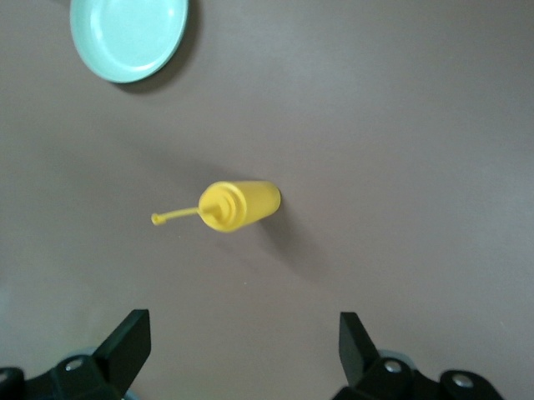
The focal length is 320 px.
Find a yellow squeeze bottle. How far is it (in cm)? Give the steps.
Position in the image: (230, 206)
Edges: (215, 183), (217, 230)
Apparent size = √((217 − 215)² + (230 − 183)²) = 47 px
Real size ≈ 4.5 cm
Distance from the camera = focal length × real size / apparent size = 320 × 4.5 / 47 = 30.6 cm
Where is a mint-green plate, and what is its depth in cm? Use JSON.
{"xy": [125, 39], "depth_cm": 48.2}
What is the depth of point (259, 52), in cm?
42.7
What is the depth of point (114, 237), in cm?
52.3
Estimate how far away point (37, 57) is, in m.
0.54
